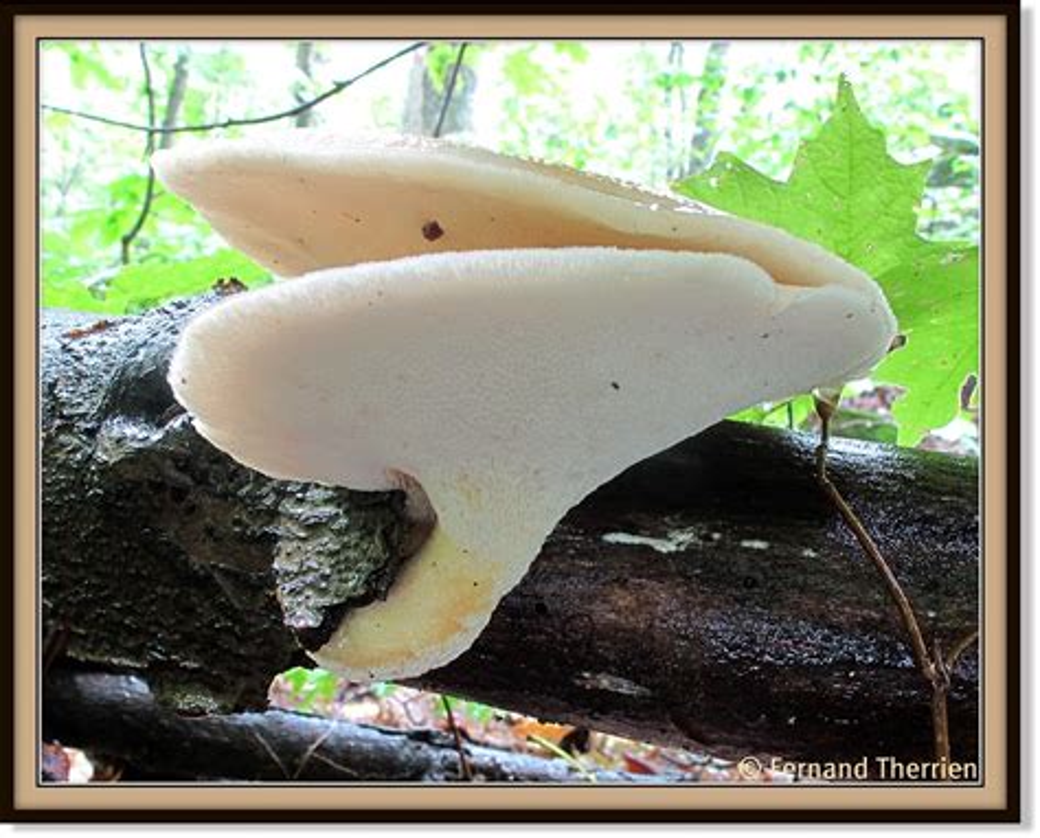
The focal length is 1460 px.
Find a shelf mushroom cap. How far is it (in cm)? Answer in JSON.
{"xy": [499, 395], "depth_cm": 34.1}
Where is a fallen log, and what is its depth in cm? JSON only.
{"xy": [582, 626], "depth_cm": 41.8}
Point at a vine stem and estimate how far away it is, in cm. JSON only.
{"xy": [898, 597], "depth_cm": 40.4}
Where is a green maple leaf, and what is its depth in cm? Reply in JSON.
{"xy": [878, 246], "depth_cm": 43.8}
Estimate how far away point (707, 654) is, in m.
0.41
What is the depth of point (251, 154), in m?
0.34
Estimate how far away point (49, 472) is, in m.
0.44
